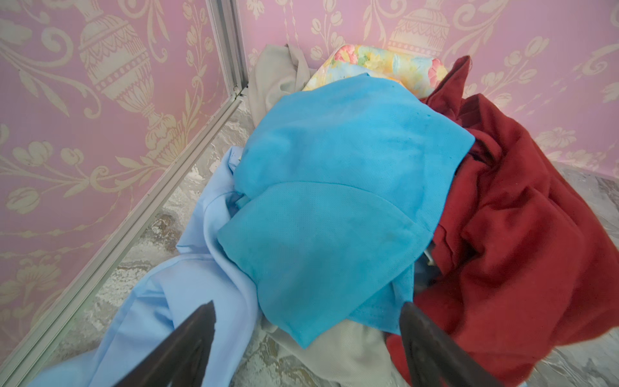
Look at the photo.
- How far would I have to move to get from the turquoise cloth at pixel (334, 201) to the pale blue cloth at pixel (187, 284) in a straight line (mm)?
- 143 millimetres or so.
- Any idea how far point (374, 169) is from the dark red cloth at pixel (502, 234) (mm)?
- They're about 106 millimetres apart.
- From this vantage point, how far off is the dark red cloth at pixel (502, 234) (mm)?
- 165 millimetres, roughly.
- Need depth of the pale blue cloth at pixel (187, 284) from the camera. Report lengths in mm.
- Estimated at 186 millimetres.
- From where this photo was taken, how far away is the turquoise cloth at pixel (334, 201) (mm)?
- It's about 172 millimetres away.
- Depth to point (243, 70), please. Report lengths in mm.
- Depth: 461 millimetres.
